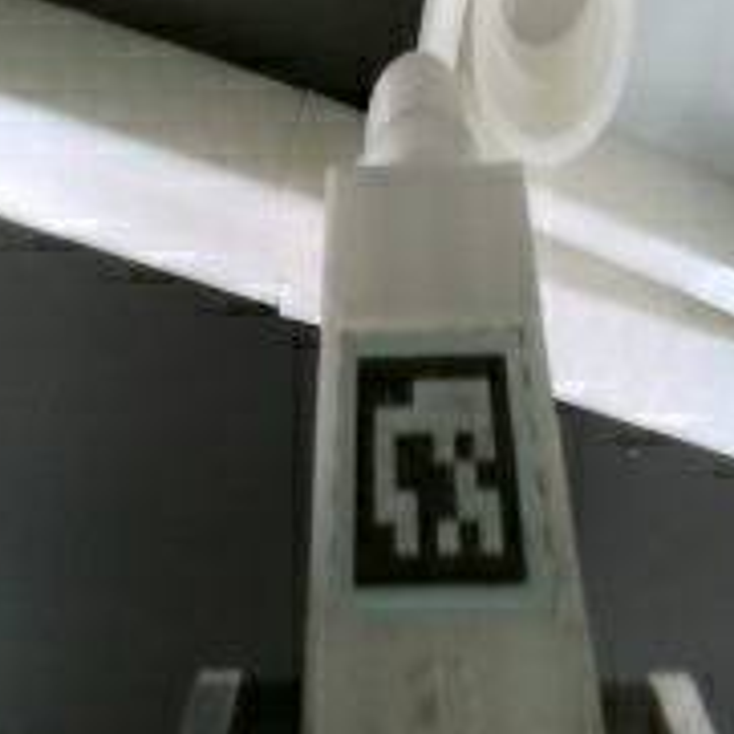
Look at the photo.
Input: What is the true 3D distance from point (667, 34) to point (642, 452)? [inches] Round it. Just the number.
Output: 3
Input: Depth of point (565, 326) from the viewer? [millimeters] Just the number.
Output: 159
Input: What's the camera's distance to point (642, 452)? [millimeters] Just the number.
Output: 210
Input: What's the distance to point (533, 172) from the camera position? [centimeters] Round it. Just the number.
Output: 15
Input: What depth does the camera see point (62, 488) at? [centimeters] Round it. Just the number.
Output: 25
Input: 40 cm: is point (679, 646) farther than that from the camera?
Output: no
